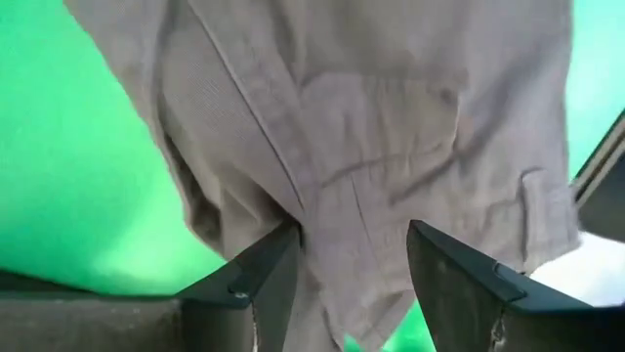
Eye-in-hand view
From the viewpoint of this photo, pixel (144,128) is 17.8 cm away.
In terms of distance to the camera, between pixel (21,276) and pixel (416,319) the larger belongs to pixel (416,319).
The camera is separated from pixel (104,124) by 17.4 cm.
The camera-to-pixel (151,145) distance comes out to 18.2 cm.
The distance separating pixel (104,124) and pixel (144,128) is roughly 2.0 cm.
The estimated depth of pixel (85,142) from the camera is 17.6 cm.
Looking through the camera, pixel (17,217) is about 18.4 cm away.
